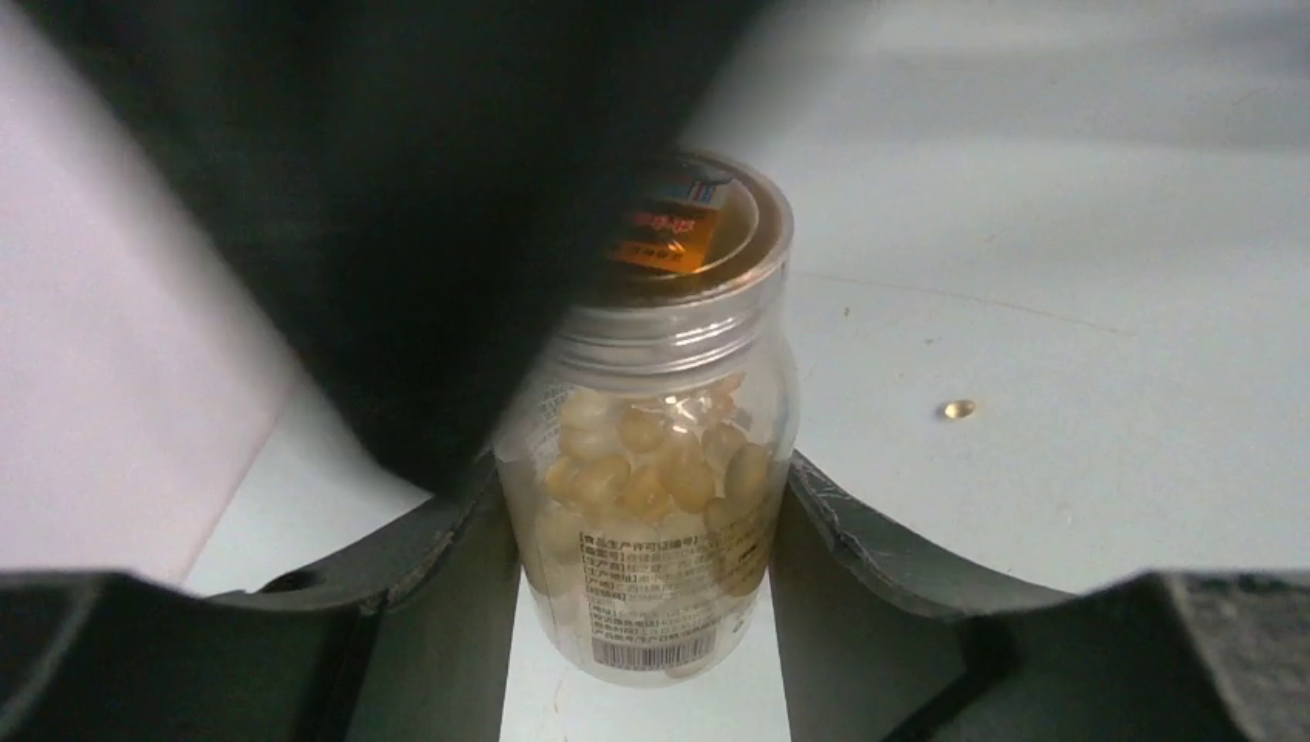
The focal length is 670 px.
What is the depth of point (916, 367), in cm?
37.0
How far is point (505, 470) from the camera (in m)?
0.108
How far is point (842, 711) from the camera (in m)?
0.085
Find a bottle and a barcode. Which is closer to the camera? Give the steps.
Bottle: pixel (648, 428), depth ≈ 9.1 cm
Barcode: pixel (615, 656), depth ≈ 11.4 cm
Comparison: 9.1 < 11.4
Closer: bottle
